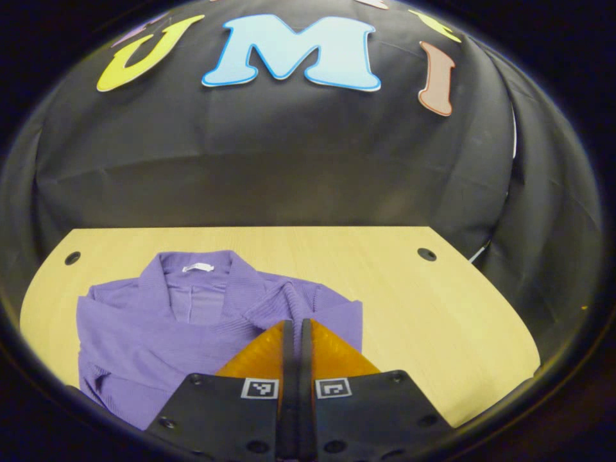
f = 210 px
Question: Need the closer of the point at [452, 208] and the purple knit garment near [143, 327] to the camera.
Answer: The purple knit garment near [143, 327]

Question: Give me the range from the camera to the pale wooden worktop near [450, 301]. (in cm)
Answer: 30.1 cm

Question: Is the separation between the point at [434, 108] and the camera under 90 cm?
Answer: Yes

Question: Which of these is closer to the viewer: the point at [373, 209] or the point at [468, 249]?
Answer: The point at [373, 209]

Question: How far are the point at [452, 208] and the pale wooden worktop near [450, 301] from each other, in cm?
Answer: 41.4 cm

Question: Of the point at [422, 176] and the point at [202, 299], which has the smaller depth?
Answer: The point at [202, 299]

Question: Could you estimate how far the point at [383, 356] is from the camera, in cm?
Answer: 20.9 cm

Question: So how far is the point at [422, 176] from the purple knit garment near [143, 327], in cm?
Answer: 72.0 cm

